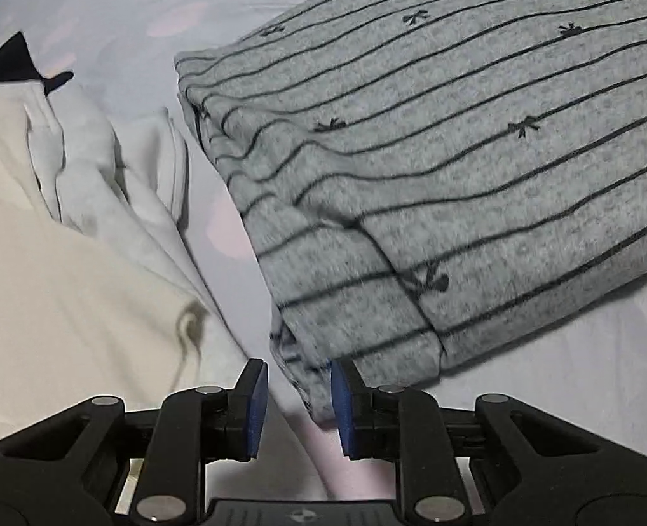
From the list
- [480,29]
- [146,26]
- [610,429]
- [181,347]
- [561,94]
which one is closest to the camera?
[610,429]

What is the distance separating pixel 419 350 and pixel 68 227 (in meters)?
0.177

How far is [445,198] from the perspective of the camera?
0.195 meters

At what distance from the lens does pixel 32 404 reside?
0.542ft

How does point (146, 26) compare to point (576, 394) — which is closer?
point (576, 394)

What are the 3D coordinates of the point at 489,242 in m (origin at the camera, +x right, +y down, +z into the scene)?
(0.065, -0.008, 0.178)

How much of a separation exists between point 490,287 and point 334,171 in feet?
0.280

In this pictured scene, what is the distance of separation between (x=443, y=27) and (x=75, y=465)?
0.926 feet

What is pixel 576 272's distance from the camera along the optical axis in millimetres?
169

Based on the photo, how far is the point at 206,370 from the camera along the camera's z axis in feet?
0.582

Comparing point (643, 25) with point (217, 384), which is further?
point (643, 25)

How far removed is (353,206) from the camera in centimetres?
19.6

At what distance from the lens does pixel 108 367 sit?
175 mm

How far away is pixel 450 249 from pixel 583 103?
11.4cm

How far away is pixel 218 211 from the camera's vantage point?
24.8 centimetres

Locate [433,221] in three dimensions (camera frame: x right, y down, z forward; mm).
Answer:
(44, -17, 186)

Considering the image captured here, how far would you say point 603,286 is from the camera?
167 mm

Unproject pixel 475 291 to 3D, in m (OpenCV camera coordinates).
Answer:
(0.058, 0.011, 0.174)

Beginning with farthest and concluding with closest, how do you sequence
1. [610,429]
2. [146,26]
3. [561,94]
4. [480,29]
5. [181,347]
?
[146,26]
[480,29]
[561,94]
[181,347]
[610,429]

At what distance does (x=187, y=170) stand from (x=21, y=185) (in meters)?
0.103

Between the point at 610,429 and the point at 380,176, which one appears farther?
the point at 380,176

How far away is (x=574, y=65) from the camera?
0.218 meters

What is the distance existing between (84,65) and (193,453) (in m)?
0.470
